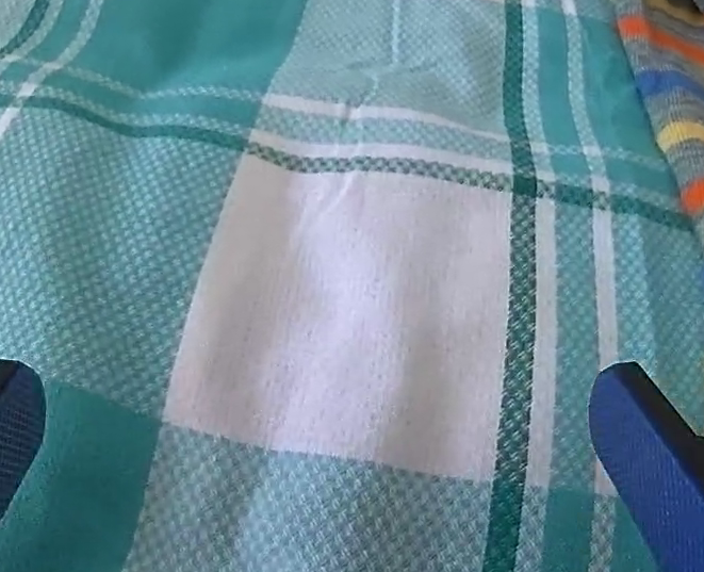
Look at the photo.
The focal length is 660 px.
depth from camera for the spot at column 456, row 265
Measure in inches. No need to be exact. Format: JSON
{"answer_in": 6}
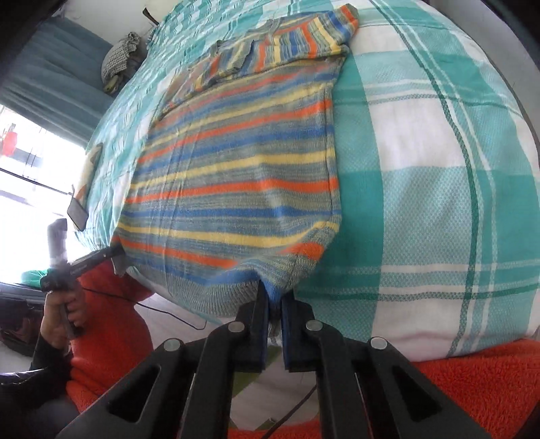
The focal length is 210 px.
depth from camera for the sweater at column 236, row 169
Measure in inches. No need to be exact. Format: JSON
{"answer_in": 8}
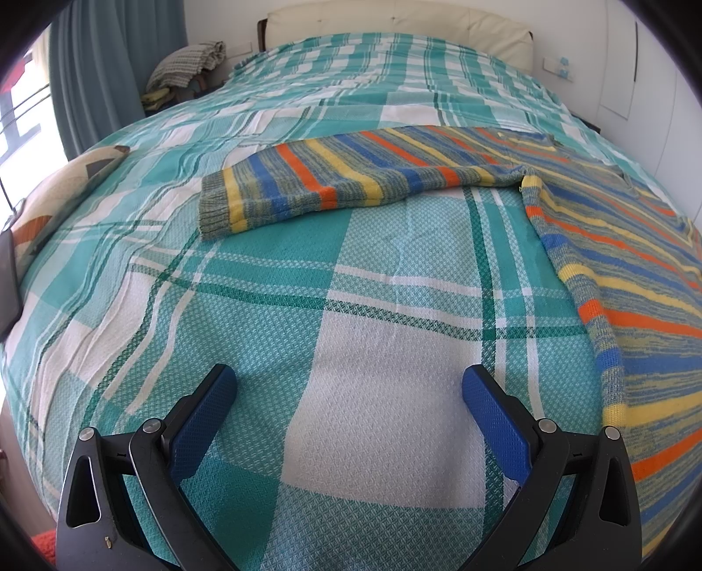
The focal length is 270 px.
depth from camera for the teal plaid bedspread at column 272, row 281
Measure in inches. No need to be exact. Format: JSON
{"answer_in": 5}
